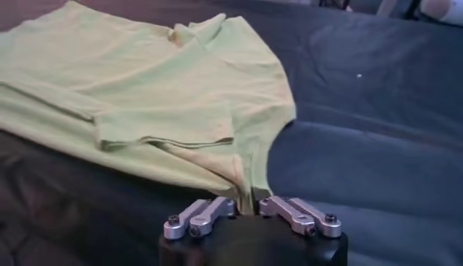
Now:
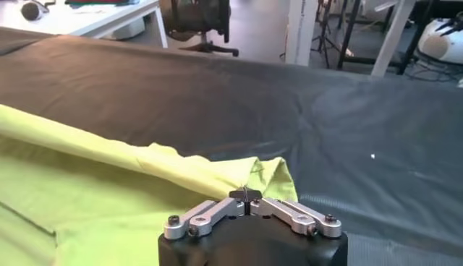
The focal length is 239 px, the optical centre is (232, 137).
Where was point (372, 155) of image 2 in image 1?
[359, 75]
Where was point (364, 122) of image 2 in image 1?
[355, 51]
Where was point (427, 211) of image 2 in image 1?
[398, 114]
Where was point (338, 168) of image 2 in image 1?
[329, 84]
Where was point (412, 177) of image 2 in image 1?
[390, 92]
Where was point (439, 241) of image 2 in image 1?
[403, 132]
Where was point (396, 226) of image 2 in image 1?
[372, 123]
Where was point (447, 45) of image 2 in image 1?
[449, 4]
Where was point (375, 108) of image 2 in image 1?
[366, 41]
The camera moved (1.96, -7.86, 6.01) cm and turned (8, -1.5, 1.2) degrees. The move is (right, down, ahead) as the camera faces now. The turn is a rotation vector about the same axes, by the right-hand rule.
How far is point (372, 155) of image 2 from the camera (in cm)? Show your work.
Same point in image 1: (359, 75)
Lens distortion: small
Without the rotation = (359, 75) rotated by (-8, 1.5, -1.2) degrees = (363, 106)
Parallax in y = 106 - 155 = -49 px
Pixels from centre = 106 - 137 = -31 px
Depth = (focal length · move down - pixels from centre · move ahead) / parallax = (239 · (-7.86) - (-31) · 6.01) / (-49) = (-1878.54 - (-186.31)) / (-49) = -1692.23 / (-49) = 34.5 cm
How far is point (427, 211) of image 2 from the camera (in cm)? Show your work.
Same point in image 1: (398, 114)
Lens distortion: small
Without the rotation = (398, 114) rotated by (-8, 1.5, -1.2) degrees = (406, 144)
Parallax in y = 144 - 211 = -67 px
Pixels from centre = 144 - 137 = 7 px
Depth = (focal length · move down - pixels from centre · move ahead) / parallax = (239 · (-7.86) - 7 · 6.01) / (-67) = (-1878.54 - 42.07) / (-67) = -1920.61 / (-67) = 28.7 cm
